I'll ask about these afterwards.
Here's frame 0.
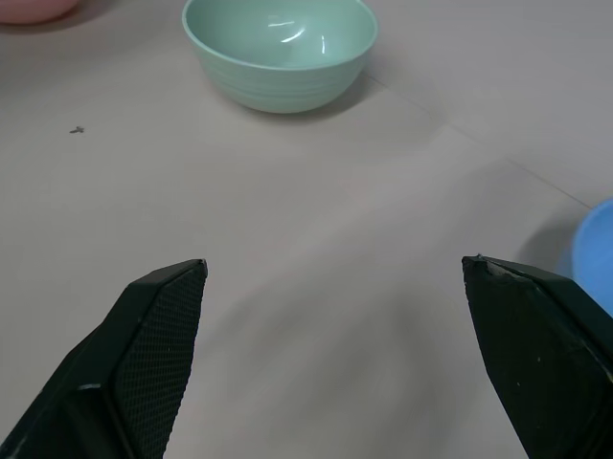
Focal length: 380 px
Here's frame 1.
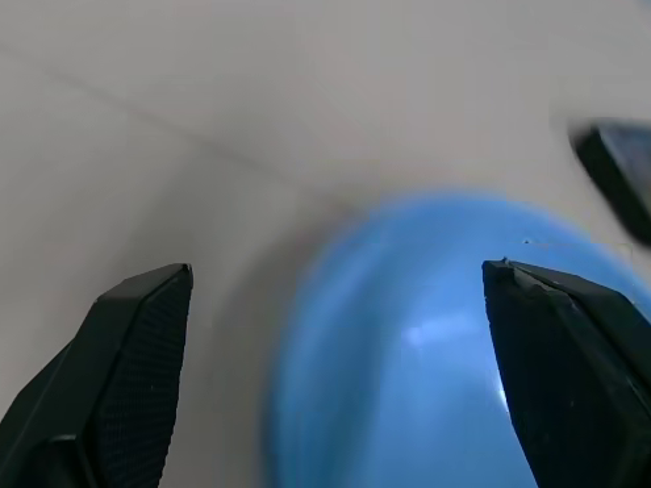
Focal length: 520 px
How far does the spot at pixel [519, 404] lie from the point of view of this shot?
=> Approx. 8.8 cm.
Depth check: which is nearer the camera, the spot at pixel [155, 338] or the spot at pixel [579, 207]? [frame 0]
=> The spot at pixel [155, 338].
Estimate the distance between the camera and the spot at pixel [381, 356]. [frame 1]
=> Approx. 16.5 cm.
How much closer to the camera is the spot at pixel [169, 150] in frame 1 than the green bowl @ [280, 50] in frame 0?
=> 10.0 cm.
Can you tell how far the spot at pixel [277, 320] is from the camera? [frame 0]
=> Approx. 18.6 cm.
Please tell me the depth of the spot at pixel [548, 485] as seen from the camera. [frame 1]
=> Approx. 7.8 cm.
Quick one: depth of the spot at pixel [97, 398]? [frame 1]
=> Approx. 5.9 cm.
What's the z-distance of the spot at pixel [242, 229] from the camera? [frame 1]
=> Approx. 18.8 cm.
